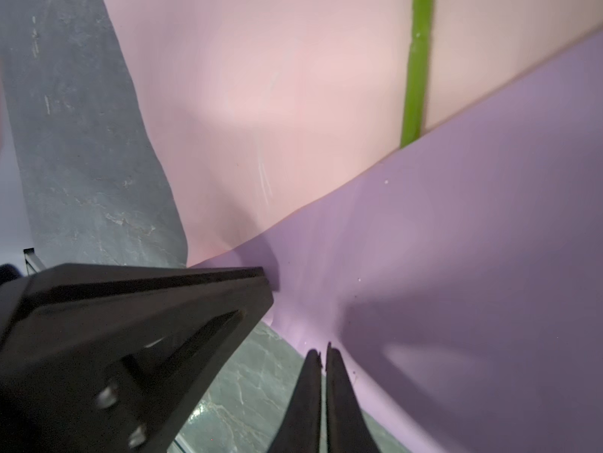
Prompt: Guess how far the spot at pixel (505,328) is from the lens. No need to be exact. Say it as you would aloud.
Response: Seven centimetres.

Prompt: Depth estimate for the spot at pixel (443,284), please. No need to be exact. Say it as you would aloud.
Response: Eight centimetres.

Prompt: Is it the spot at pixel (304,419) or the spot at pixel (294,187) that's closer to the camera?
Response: The spot at pixel (304,419).

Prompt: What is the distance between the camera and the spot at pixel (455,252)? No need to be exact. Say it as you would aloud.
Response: Eight centimetres.

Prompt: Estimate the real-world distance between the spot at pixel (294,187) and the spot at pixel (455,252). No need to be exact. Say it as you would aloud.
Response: Seven centimetres.

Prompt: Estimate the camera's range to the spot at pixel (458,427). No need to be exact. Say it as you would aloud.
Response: Nine centimetres.

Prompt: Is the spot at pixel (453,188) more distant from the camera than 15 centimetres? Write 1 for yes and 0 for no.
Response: 0

